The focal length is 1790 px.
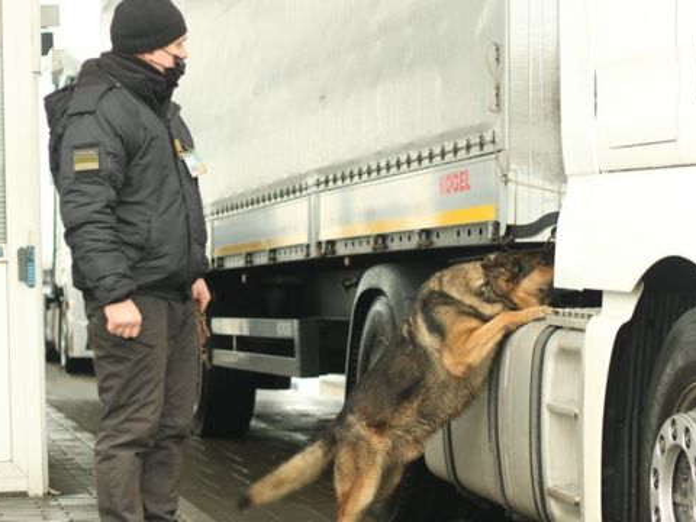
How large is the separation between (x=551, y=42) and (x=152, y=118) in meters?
1.63

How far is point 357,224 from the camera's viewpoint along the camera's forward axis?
9.26 meters

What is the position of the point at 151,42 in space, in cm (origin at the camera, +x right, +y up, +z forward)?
(-73, 81, 666)

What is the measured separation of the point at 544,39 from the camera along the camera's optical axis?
23.4ft

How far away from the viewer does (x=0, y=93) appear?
937cm

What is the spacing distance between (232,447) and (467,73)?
6.03 metres

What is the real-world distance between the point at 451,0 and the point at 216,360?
5.77 metres

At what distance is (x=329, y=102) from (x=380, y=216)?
1.22m

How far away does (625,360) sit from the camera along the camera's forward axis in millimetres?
5865

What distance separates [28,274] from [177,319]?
9.09 ft

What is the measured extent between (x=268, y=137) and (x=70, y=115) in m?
4.91

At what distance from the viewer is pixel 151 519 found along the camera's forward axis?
22.7 feet

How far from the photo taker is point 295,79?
10694mm

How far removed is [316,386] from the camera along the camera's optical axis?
798 inches

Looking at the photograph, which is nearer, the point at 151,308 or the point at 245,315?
the point at 151,308

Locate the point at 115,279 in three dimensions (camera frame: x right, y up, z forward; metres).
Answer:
(-0.82, -0.06, 6.31)

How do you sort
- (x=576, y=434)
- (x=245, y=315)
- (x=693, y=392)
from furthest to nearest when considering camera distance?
(x=245, y=315)
(x=576, y=434)
(x=693, y=392)

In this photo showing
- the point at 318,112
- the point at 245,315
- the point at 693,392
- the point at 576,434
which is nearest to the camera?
the point at 693,392

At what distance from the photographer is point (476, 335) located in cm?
738

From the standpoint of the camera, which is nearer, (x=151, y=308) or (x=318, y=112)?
(x=151, y=308)

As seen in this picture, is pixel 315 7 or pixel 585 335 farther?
pixel 315 7

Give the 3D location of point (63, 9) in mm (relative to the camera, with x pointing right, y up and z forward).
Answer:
(-3464, 3059, 21793)

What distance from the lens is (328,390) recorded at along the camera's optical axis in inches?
772
